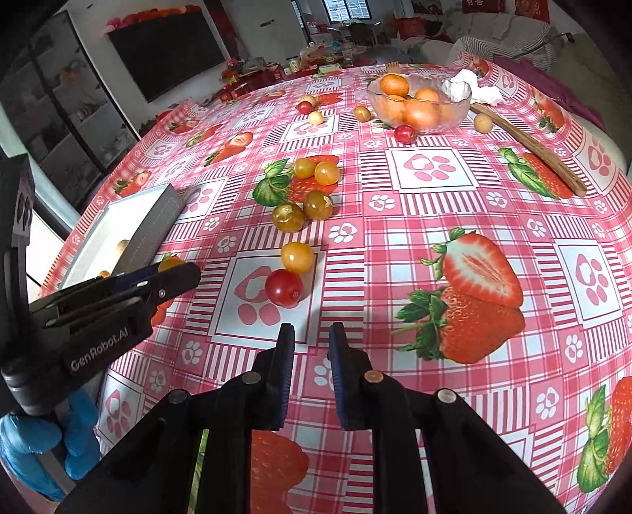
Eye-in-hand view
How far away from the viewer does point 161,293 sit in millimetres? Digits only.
125
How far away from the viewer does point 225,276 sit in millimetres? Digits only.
175
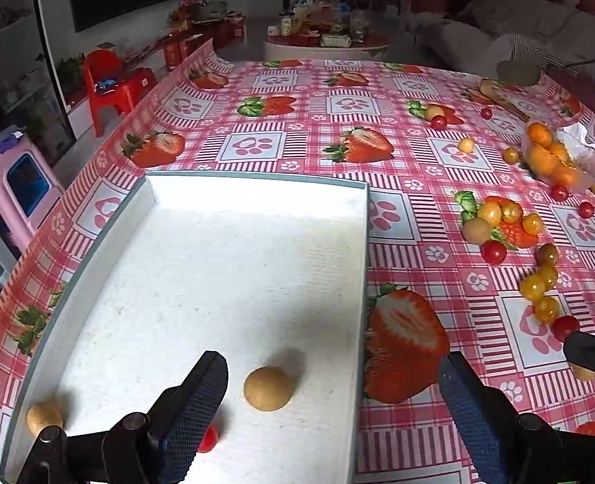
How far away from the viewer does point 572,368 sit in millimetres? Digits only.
157
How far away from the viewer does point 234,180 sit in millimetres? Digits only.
273
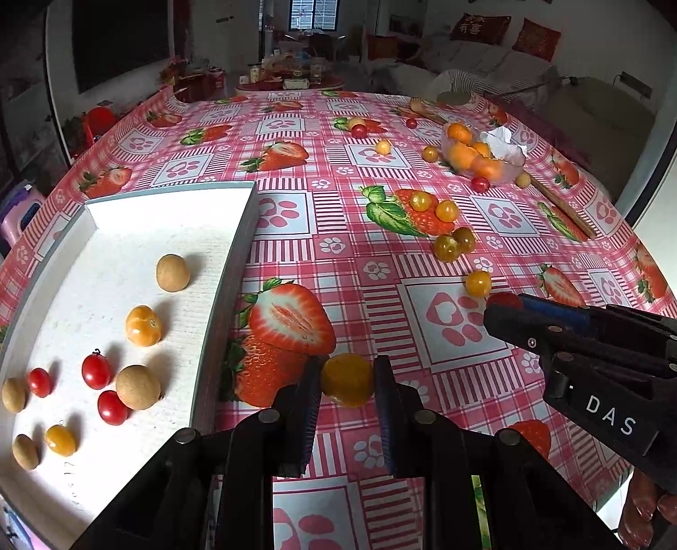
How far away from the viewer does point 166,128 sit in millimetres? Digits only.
408
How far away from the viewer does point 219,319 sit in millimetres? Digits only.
137
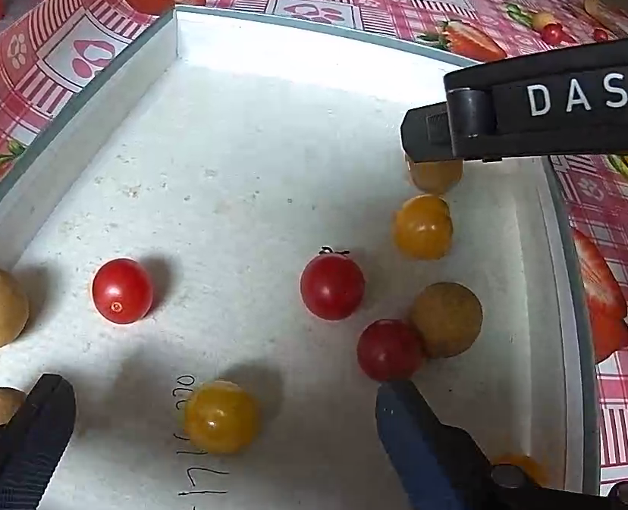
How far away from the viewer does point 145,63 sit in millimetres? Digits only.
225
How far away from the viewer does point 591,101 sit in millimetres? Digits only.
72
